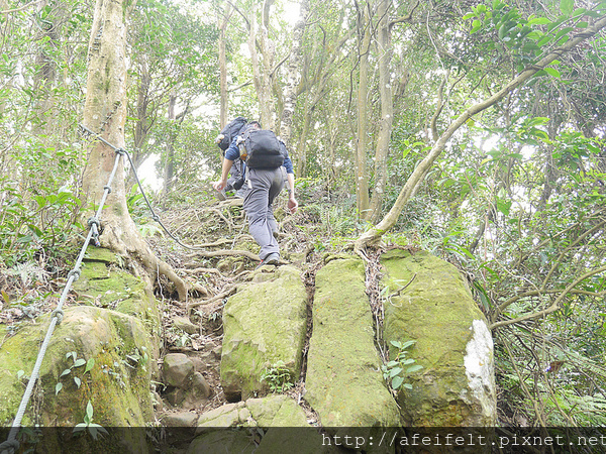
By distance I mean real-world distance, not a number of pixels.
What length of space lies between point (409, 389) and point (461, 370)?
0.38 m

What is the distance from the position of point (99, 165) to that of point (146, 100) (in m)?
7.67

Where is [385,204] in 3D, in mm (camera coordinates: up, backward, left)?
(453, -7852, -1623)

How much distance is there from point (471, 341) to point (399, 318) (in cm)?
55

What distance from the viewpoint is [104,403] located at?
2.20 metres

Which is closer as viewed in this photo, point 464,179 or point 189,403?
point 189,403

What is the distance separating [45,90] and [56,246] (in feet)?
8.20

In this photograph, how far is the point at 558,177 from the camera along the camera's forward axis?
547cm

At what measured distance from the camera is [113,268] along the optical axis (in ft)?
11.7

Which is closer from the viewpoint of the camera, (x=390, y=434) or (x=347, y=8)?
(x=390, y=434)

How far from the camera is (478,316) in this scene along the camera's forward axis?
318 cm

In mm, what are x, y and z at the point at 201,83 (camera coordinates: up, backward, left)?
(4479, -12018, 3170)

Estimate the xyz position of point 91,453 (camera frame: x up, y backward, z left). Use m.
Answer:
(-1.22, -2.05, 1.14)

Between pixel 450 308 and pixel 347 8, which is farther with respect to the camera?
pixel 347 8

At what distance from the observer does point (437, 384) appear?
9.14 feet

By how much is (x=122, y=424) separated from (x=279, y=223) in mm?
5083

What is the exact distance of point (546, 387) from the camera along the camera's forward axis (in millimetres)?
3135

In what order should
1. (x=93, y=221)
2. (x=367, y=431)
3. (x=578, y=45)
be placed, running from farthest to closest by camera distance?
(x=578, y=45), (x=93, y=221), (x=367, y=431)

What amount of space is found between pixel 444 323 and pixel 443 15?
206 inches

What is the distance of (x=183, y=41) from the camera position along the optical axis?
10072 mm

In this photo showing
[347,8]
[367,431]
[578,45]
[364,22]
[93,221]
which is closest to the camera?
[367,431]

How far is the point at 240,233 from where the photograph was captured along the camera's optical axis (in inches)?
256

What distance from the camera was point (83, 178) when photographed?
3.84m
